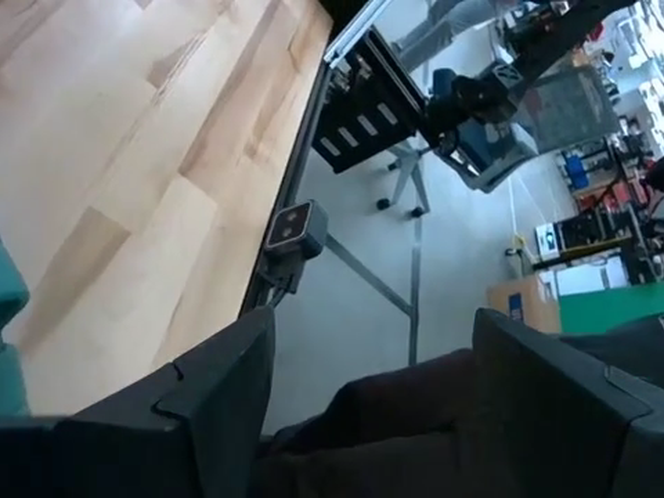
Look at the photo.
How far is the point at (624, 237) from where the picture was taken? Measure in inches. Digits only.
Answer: 173.1
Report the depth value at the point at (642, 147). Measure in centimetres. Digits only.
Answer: 462.6
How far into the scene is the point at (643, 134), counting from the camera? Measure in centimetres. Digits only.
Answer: 459.6
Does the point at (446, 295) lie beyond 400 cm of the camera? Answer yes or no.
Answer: no
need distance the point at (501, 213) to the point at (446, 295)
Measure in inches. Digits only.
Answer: 76.1
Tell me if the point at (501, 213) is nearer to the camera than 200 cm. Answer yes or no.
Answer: no
